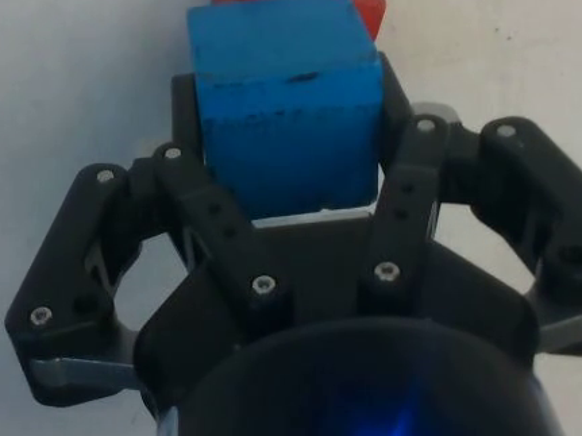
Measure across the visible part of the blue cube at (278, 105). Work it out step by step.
Real size ≈ 4.4 cm
Edge pixels: (200, 115), (381, 93)
Apparent size = √((381 − 200)² + (115 − 93)²) = 182 px
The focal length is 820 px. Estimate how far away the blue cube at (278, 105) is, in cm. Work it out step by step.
Distance = focal length × real size ÷ apparent size = 820 × 4.4 ÷ 182 = 19.8 cm
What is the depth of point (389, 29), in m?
0.317
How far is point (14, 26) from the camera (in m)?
0.311
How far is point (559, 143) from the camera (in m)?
0.351
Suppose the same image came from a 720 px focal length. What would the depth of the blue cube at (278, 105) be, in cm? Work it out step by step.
Distance = focal length × real size ÷ apparent size = 720 × 4.4 ÷ 182 = 17.4 cm
